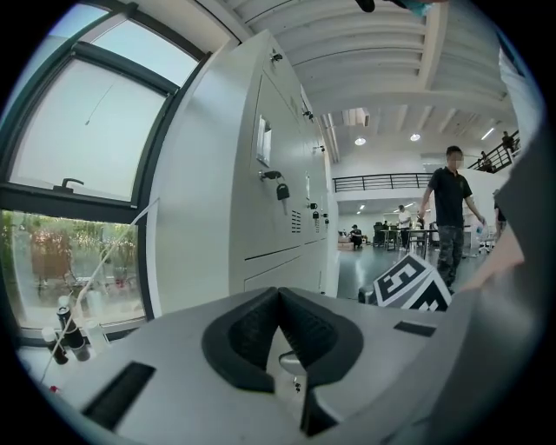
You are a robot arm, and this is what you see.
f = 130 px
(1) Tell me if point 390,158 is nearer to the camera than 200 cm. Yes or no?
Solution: No.
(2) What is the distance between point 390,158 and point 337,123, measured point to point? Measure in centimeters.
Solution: The segment joining point 390,158 and point 337,123 has a length of 301.4 cm.
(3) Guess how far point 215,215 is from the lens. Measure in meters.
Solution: The depth of point 215,215 is 0.176 m.
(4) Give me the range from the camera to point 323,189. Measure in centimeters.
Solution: Point 323,189 sits 81.3 cm from the camera.
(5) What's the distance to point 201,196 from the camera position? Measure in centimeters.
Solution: The estimated depth of point 201,196 from the camera is 20.2 cm.
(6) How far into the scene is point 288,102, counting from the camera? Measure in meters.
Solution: Point 288,102 has a depth from the camera of 0.359 m.
